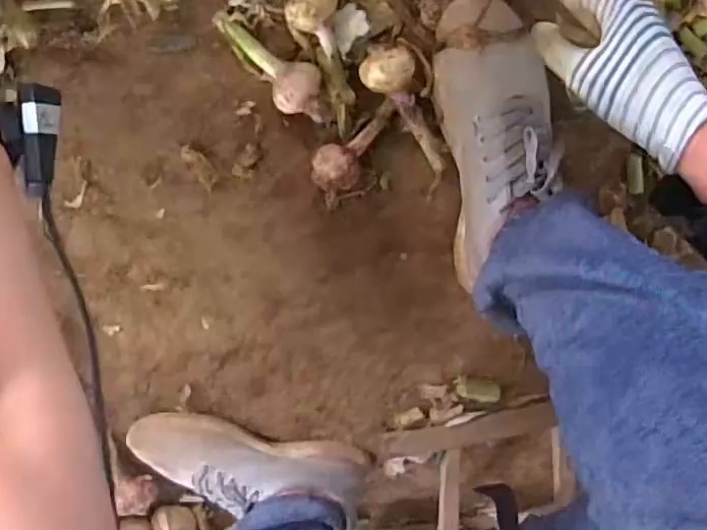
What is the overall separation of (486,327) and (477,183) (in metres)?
0.194

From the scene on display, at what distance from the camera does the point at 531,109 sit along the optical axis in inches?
17.76

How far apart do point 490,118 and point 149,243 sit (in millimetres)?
302

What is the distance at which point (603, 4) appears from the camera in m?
0.333

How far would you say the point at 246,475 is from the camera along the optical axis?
590 mm

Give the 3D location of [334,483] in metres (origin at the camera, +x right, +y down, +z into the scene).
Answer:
(-0.005, 0.223, 0.617)

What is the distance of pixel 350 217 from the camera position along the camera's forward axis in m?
0.529

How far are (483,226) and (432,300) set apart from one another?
128mm

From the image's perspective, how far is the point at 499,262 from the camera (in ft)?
1.370

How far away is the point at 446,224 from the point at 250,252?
17.2cm

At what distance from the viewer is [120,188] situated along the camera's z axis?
0.497m

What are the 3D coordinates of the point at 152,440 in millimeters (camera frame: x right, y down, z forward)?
(-191, 184, 598)

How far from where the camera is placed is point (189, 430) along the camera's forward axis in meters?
0.602

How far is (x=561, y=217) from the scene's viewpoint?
0.393m

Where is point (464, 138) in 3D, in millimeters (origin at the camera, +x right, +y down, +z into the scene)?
(87, -90, 464)

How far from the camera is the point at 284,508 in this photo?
0.561 m
